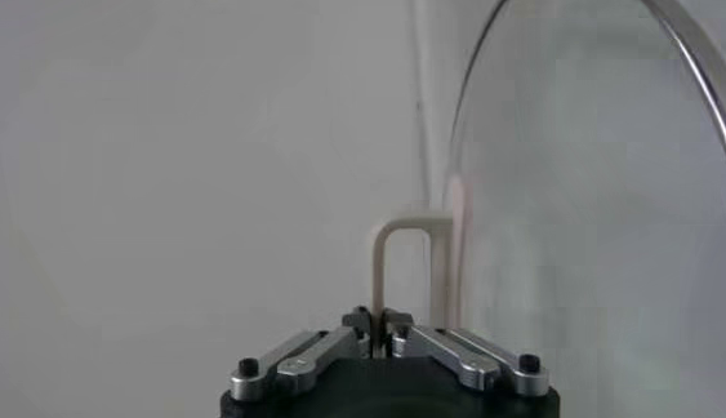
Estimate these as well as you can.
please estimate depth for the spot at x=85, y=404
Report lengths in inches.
23.5

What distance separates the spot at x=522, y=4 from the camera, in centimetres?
24.6

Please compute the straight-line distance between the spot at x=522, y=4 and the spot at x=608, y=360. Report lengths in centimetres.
19.5

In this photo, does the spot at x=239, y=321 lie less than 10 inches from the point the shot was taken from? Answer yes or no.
No

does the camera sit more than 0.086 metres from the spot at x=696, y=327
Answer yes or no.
Yes

